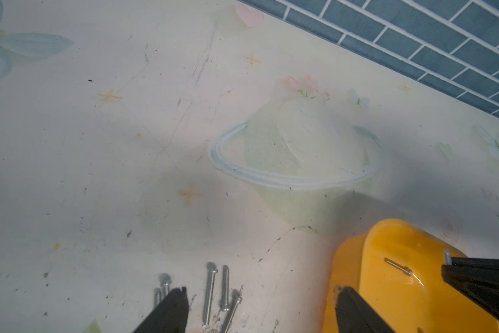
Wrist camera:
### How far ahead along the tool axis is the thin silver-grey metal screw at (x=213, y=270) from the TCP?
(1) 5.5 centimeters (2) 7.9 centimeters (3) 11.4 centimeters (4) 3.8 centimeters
2

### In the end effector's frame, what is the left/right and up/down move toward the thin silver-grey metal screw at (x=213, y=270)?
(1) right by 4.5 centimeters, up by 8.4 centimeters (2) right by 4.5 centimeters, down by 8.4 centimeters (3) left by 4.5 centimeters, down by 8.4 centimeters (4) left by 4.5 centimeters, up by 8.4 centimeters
3

